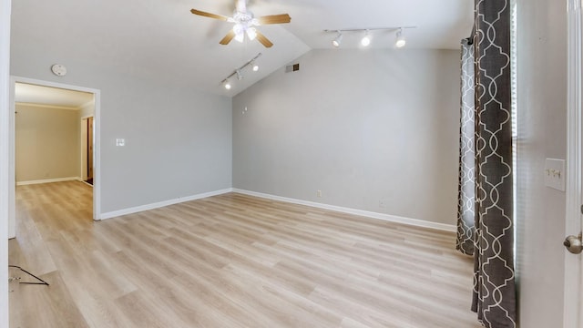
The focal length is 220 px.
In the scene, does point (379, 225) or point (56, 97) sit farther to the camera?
point (56, 97)

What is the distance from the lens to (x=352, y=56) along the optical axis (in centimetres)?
382

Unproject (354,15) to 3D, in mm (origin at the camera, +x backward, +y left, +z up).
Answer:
(-2762, -785, 1835)

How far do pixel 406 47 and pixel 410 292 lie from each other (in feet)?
10.6

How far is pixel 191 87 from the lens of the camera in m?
4.76

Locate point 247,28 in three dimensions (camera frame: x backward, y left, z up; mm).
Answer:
(-2824, 560, 1715)

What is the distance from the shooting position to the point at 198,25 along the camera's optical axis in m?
3.14

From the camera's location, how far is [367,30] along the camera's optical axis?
120 inches

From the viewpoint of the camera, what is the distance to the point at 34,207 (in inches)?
166

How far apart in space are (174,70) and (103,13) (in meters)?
1.38

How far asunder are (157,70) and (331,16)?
10.1ft

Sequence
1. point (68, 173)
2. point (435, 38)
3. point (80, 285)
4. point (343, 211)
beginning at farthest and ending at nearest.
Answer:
point (68, 173) → point (343, 211) → point (435, 38) → point (80, 285)

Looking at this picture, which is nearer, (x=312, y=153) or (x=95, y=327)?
(x=95, y=327)

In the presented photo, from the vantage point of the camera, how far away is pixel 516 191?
130cm

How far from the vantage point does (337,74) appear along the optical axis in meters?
3.99

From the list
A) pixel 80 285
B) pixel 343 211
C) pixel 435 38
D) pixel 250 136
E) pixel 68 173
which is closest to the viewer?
pixel 80 285

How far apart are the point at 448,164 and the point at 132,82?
5.29 meters

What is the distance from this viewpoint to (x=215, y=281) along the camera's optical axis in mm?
2023

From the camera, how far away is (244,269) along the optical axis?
87.2 inches

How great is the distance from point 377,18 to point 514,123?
2.10 meters

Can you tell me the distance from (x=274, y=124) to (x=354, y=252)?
3.19 metres

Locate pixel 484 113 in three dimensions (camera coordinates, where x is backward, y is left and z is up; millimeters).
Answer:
(-1402, -1213, 318)

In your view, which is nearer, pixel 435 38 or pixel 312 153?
pixel 435 38
